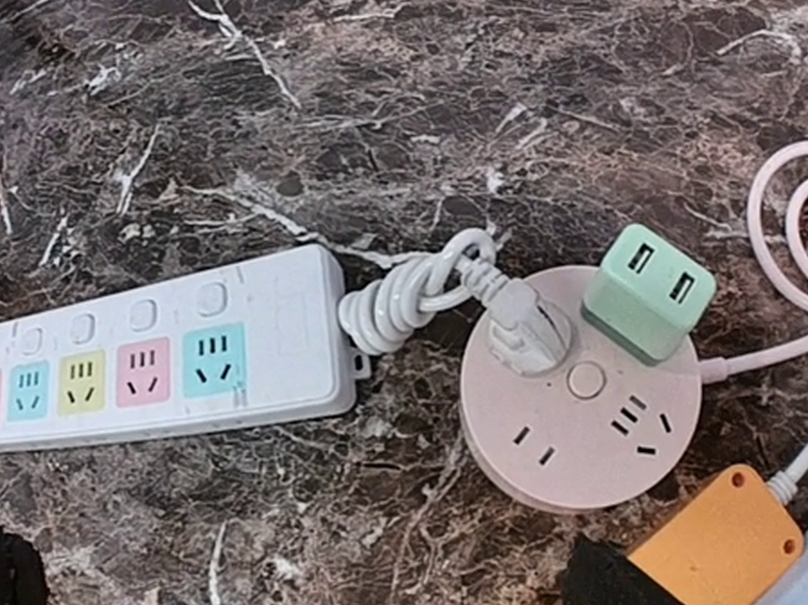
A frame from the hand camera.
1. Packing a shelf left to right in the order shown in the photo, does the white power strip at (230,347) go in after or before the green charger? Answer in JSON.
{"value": "before"}
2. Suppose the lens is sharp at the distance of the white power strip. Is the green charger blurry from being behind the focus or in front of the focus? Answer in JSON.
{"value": "in front of the focus"}
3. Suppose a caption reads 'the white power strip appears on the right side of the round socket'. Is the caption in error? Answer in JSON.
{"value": "yes"}
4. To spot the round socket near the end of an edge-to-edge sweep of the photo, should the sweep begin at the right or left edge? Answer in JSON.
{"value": "left"}
